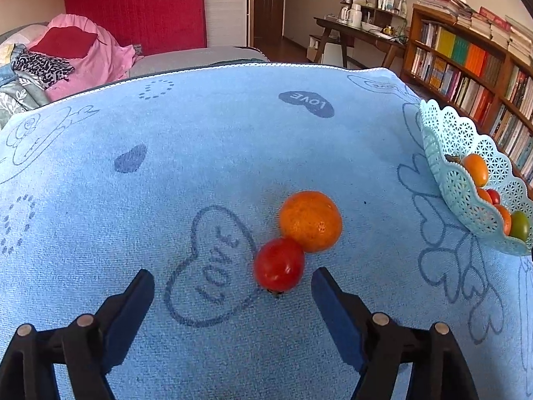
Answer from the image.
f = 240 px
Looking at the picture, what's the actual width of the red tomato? approx. 2.7 cm
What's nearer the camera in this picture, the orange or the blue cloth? the orange
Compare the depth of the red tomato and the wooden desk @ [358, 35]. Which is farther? the wooden desk
